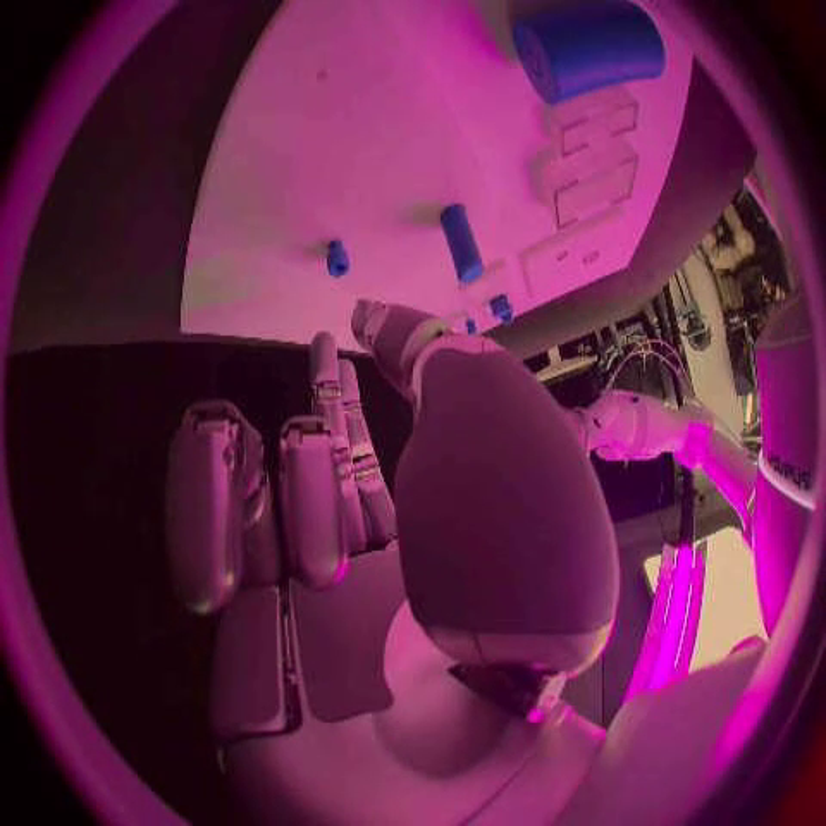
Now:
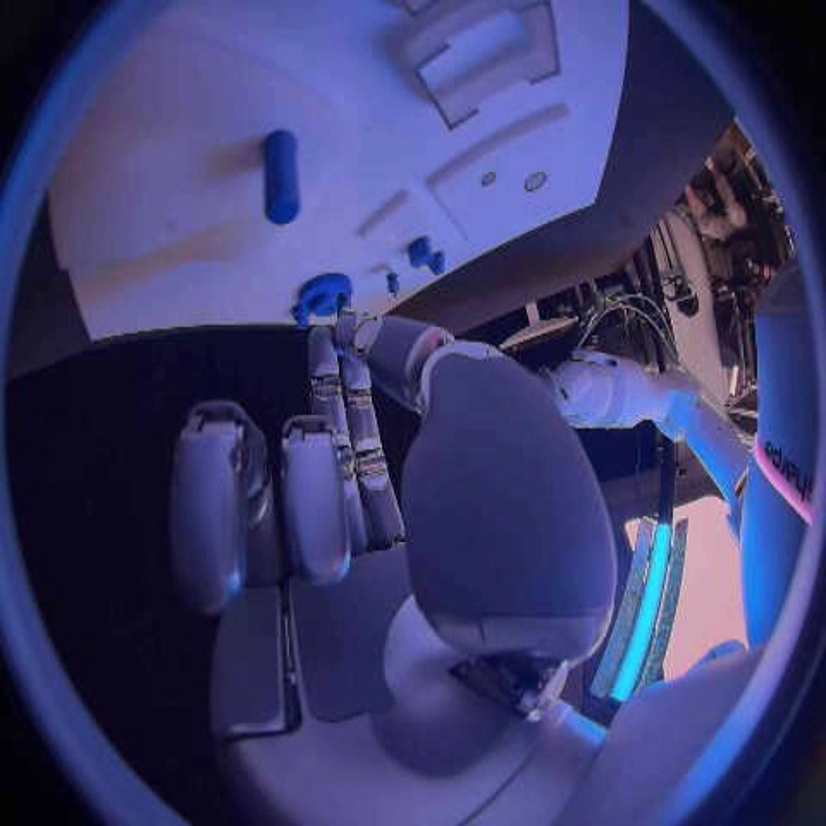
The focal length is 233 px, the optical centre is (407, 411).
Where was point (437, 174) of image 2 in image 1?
[527, 251]
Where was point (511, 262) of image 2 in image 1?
[555, 313]
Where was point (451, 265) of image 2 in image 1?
[514, 315]
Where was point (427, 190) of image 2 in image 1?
[518, 261]
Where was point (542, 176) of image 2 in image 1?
[597, 253]
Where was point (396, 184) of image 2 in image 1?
[500, 255]
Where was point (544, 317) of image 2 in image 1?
[565, 357]
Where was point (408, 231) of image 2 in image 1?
[493, 289]
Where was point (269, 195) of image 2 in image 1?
[458, 258]
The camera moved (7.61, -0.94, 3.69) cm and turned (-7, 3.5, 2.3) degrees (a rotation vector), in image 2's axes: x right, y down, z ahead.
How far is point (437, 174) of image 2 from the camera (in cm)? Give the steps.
In image 1: (527, 251)
Lens distortion: too large to triangulate
Depth ≈ 13.6 cm
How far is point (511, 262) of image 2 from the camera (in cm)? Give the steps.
In image 1: (555, 313)
Lens distortion: too large to triangulate
Depth ≈ 32.4 cm
